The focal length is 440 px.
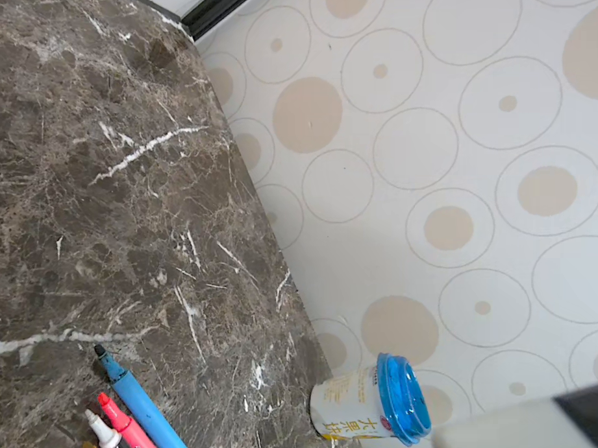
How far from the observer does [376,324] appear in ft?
2.355

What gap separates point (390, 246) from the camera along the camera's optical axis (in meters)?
0.698

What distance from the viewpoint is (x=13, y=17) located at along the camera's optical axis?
1.017 feet

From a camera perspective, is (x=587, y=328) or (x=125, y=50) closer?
(x=125, y=50)

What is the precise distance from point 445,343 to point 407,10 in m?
0.435

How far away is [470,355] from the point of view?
691 millimetres

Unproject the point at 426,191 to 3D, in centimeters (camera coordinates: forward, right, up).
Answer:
(67.9, 16.5, 4.0)

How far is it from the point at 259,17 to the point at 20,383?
2.077ft

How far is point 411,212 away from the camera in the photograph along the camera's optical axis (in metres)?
0.686

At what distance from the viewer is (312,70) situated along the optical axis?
0.695 metres

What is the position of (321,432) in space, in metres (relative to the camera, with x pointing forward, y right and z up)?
(0.541, 0.022, -0.237)

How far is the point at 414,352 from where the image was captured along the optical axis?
70.8cm

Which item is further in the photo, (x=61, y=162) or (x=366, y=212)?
(x=366, y=212)

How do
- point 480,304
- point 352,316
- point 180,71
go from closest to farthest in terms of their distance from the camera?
point 180,71, point 480,304, point 352,316

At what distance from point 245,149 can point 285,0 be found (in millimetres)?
212

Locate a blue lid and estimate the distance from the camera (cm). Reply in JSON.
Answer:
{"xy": [402, 400], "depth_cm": 50.6}

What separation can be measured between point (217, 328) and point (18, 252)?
0.719 ft

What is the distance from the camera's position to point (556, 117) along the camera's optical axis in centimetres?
63.6
